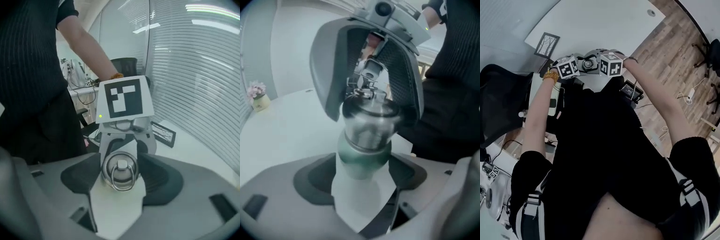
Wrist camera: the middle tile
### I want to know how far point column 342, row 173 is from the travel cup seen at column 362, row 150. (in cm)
10.5 cm

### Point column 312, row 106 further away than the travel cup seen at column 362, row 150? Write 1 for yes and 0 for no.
1

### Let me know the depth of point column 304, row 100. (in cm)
34.4 cm

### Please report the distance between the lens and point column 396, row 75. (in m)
0.080 m

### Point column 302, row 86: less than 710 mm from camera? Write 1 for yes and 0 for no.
0

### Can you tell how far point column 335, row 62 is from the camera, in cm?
4.1 cm

